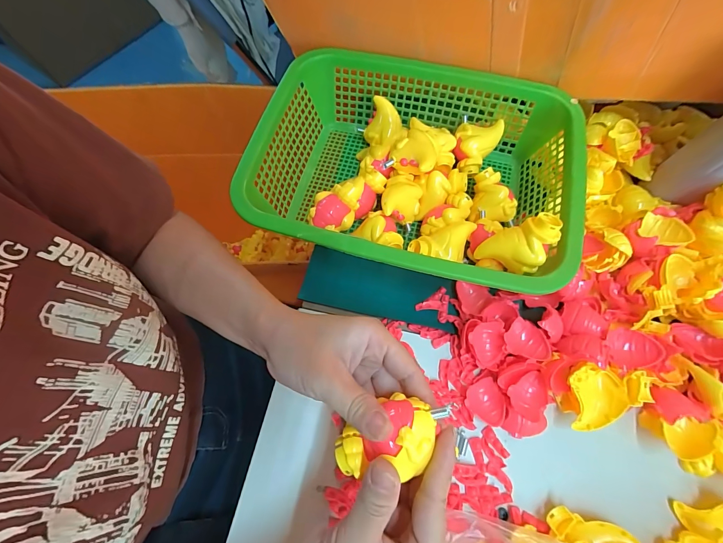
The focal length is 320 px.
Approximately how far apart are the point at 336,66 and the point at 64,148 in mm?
313

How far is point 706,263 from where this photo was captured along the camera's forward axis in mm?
339

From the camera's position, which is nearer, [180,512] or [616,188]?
[180,512]

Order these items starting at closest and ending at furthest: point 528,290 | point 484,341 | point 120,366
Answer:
point 120,366
point 528,290
point 484,341

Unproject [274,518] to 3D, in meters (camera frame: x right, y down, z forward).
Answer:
(-0.080, 0.228, 0.299)

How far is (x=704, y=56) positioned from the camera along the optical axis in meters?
0.301

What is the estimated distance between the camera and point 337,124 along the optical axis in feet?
1.552

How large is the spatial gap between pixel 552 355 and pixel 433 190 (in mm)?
222

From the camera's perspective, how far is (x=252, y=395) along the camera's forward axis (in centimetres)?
38.9

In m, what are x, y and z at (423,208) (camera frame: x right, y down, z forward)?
(0.077, -0.077, 0.398)

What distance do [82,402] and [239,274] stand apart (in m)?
0.131

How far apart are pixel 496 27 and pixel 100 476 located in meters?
0.531

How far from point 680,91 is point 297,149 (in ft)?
1.409

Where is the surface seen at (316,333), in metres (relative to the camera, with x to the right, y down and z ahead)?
(-0.031, 0.043, 0.223)

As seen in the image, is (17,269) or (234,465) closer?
(17,269)

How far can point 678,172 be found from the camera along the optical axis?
0.373m

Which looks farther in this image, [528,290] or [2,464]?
[528,290]

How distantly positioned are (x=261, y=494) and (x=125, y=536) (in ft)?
0.359

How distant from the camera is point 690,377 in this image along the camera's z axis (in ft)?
1.076

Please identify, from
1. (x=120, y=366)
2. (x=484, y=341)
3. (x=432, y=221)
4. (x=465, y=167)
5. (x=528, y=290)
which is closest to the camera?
(x=120, y=366)

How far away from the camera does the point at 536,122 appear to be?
399 millimetres

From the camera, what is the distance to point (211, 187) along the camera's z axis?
0.813 metres

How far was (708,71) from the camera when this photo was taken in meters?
0.313
